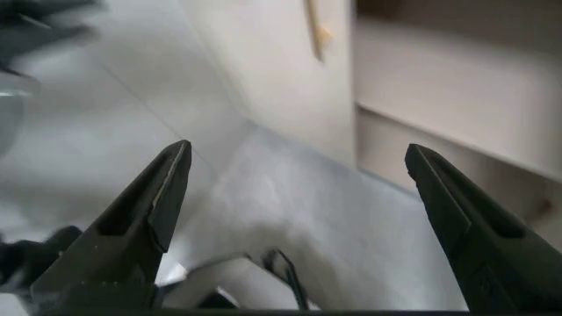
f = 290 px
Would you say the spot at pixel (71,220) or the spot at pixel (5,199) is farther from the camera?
The spot at pixel (71,220)
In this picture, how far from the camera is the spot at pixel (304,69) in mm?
About 547 mm
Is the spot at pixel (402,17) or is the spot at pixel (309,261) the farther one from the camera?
The spot at pixel (309,261)
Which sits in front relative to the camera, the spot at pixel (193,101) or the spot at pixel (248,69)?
The spot at pixel (248,69)
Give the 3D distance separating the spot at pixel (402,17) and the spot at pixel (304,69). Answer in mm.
About 318 mm
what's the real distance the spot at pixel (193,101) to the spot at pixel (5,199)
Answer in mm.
About 458 mm
